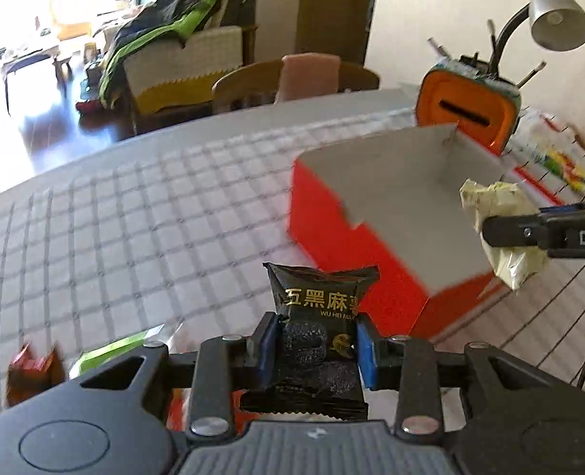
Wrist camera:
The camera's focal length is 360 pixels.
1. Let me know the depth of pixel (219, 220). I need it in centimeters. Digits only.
45.3
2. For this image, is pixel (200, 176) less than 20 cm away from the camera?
no
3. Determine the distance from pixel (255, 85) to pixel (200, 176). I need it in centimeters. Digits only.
42.2
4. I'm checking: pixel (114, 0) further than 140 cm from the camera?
yes
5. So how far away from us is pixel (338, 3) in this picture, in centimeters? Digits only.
214.1
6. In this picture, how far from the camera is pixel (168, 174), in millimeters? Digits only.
517
